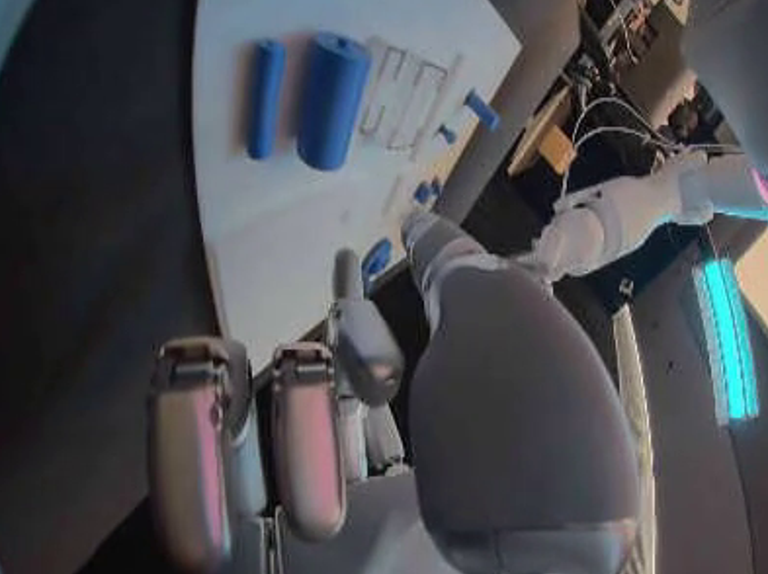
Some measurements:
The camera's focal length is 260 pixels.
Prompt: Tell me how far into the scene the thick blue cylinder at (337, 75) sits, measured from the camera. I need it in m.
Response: about 0.106 meters

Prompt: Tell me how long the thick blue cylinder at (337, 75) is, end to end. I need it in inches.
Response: about 2.4 inches

